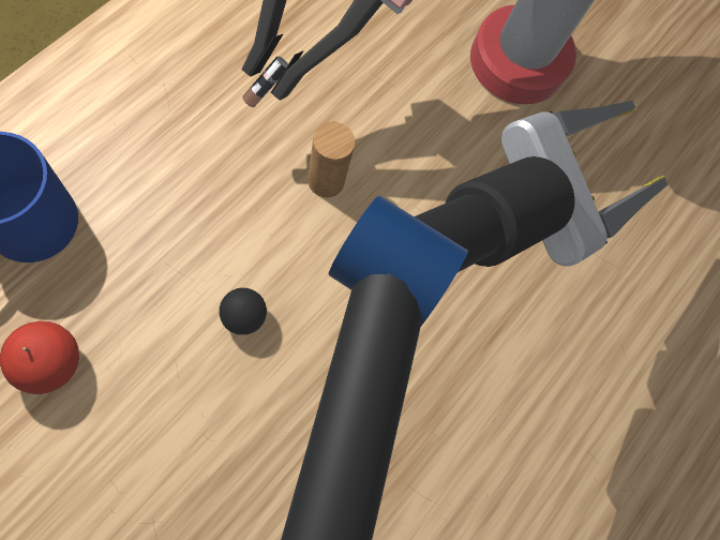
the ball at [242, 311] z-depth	55.5 centimeters
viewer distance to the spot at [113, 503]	53.2 centimeters
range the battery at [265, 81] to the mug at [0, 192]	27.5 centimeters
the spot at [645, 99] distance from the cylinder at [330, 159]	39.7 centimeters
